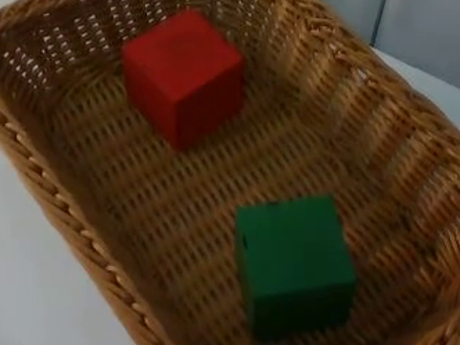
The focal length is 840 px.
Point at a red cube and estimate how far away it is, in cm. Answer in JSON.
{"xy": [184, 74], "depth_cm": 45.5}
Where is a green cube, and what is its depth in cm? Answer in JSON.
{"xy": [291, 254], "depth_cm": 39.8}
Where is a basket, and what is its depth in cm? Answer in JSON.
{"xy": [452, 247], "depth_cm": 44.7}
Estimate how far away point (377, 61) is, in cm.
46.1
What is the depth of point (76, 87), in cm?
50.8
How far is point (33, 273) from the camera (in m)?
0.46
